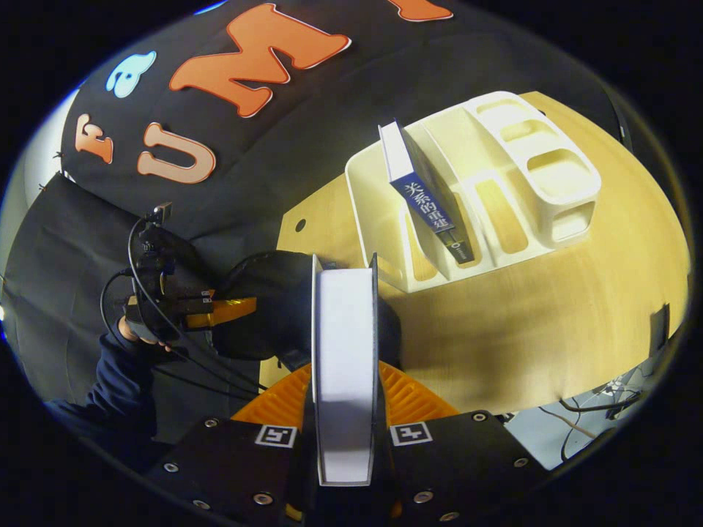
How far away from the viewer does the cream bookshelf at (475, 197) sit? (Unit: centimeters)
roughly 39.8 cm

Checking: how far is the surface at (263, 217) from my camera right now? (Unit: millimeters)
roughly 967 mm

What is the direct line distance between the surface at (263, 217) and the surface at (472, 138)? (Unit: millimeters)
roughly 884 mm

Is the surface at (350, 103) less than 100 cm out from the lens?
yep

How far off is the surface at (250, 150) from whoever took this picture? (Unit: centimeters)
roughly 57.5 cm

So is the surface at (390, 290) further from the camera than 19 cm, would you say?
yep

